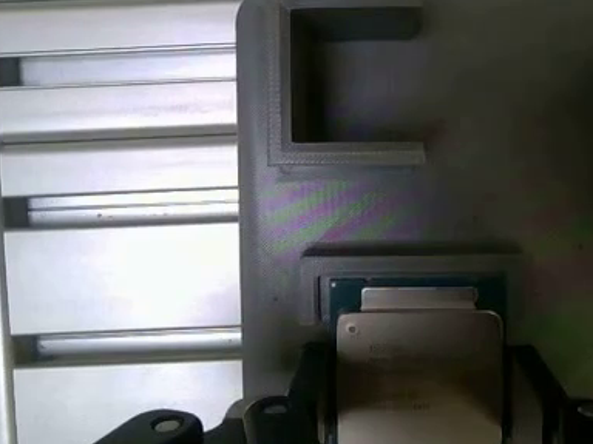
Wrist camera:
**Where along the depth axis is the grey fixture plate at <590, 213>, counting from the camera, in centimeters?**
15.5 cm

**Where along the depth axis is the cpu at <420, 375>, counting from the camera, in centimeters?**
14.9 cm

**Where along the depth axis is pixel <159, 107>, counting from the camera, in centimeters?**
17.2 cm

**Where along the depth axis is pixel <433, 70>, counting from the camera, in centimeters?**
15.6 cm

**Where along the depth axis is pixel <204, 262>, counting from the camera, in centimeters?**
17.4 cm

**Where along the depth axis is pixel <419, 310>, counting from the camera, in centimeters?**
14.9 cm

